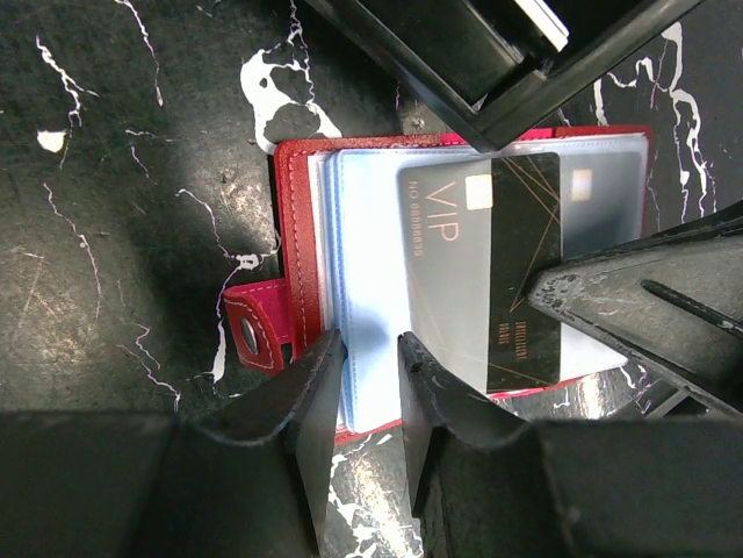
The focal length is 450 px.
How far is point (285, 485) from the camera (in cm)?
6.3
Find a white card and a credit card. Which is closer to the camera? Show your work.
White card: at (540, 18), depth ~ 9.3 cm
Credit card: at (459, 273), depth ~ 15.5 cm
Depths: 9.3 < 15.5
Closer: white card
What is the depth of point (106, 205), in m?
0.12
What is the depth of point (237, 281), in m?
0.14
